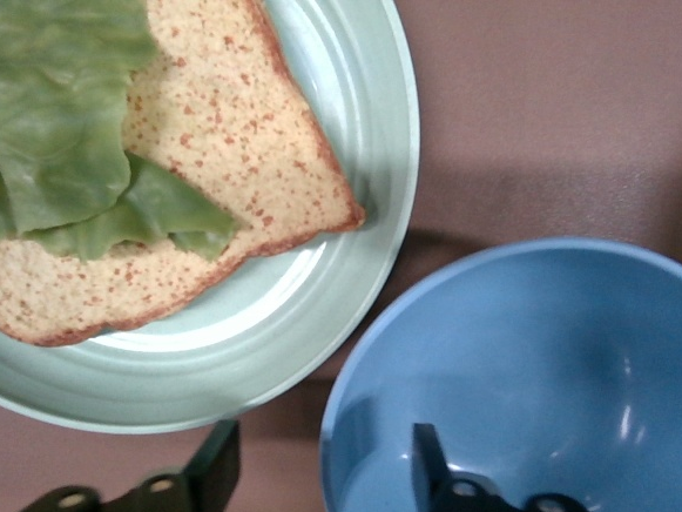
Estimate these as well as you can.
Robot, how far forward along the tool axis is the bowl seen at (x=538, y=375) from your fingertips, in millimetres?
Moving straight along its axis, the tool tip reaches the level of the bowl seen at (x=538, y=375) after 22 mm.
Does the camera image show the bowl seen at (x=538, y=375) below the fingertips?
No.
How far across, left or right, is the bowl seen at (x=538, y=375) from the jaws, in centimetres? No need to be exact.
The off-center distance of the bowl seen at (x=538, y=375) from the gripper centerline is 9 cm right.
